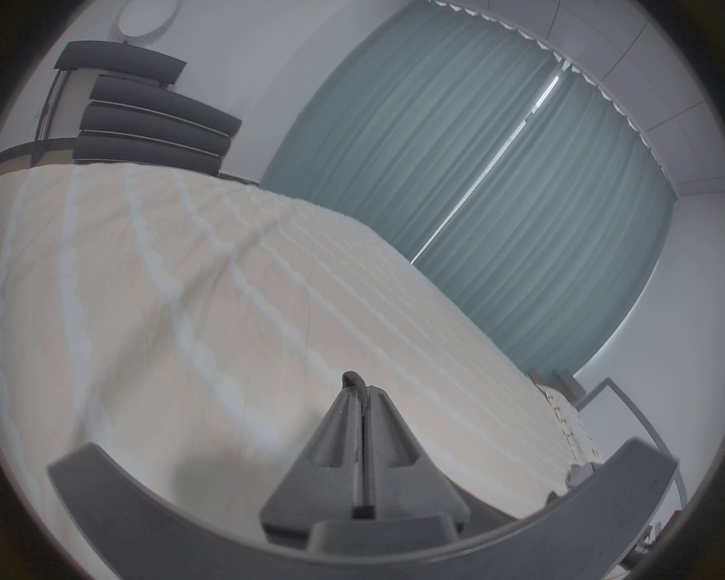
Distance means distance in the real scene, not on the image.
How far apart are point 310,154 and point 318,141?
0.135 meters

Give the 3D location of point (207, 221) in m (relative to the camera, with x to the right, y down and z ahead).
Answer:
(-0.185, -0.081, 0.188)

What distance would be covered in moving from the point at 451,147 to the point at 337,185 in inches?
35.96

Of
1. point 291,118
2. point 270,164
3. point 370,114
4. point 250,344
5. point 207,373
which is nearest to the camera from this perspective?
point 207,373

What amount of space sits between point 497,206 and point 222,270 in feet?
4.924

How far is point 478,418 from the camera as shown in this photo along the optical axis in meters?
0.245

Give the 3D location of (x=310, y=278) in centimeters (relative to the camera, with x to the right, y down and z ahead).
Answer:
(-6.9, -1.5, 25.7)

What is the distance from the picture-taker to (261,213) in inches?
12.03

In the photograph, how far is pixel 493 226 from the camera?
113.4cm

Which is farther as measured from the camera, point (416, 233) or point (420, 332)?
point (416, 233)

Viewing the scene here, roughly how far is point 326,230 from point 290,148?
5.462ft

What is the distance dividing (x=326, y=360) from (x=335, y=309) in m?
0.084

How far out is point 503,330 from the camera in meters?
1.228

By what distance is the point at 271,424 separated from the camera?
9.6 cm

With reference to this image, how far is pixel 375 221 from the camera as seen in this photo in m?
1.413

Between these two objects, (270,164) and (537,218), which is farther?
(270,164)

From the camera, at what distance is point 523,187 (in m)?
0.997

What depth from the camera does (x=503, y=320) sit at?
3.991 feet

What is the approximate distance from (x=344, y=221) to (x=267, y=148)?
4.925 ft

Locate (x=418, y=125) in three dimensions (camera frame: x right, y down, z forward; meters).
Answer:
(0.414, -1.206, 1.146)

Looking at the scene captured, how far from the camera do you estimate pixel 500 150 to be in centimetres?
99.0

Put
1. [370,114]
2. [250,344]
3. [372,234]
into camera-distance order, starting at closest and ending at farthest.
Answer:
[250,344] < [372,234] < [370,114]

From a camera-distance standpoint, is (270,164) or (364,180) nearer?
(364,180)
